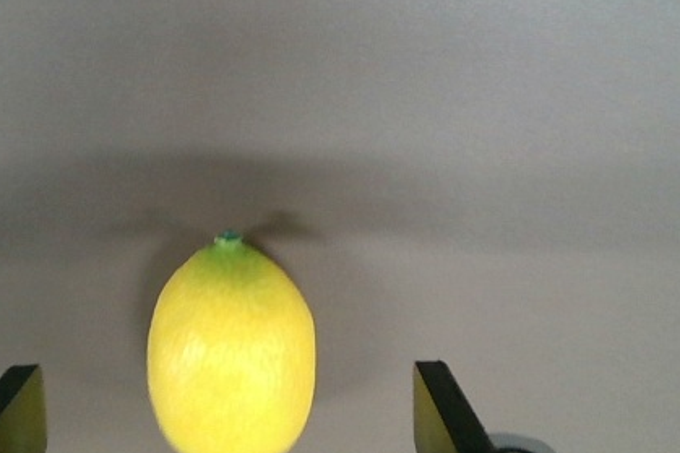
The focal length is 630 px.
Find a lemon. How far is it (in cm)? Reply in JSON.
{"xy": [229, 366], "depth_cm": 20.9}
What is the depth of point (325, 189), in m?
0.24
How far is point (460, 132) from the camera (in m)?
0.23
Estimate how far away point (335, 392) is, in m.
0.27
